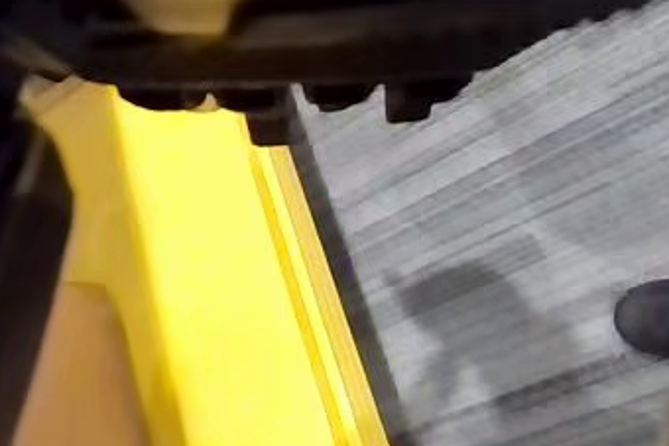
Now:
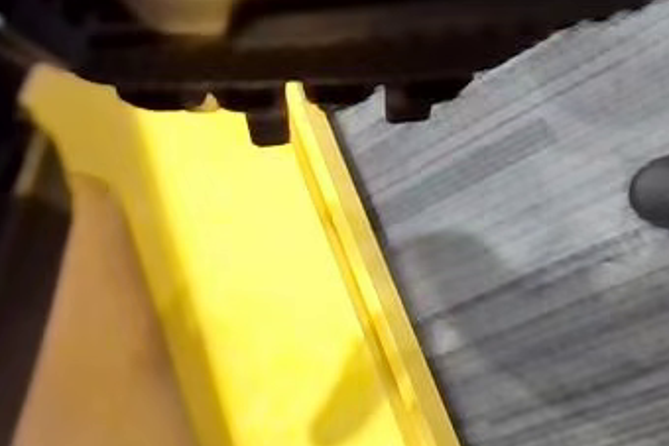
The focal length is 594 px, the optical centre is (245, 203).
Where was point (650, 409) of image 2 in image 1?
out of view
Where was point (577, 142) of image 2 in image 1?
[564, 261]
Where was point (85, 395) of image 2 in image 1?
out of view
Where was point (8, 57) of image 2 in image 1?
on the gripper
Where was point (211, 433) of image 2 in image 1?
out of view
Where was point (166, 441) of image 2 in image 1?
out of view
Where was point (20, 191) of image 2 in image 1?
on the gripper
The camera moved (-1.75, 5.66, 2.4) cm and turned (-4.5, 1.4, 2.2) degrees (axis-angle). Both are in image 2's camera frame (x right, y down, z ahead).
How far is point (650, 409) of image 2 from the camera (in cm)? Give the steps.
In image 1: out of view, so can't triangulate
Depth by eye ≈ 51.4 cm
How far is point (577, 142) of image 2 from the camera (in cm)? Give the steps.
In image 1: (564, 261)
Lens distortion: small
Corrected for the turn = (564, 261) rotated by (4.5, -1.4, -2.2) degrees = (545, 202)
Disparity in y = 202 - 142 = 60 px
Pixels from centre = 202 - 203 = -1 px
Depth = (focal length · move down - pixels from centre · move ahead) / disparity = (594 · 5.66 - (-1) · 2.4) / 60 = (3362.04 - (-2.4)) / 60 = 3364.44 / 60 = 56.1 cm
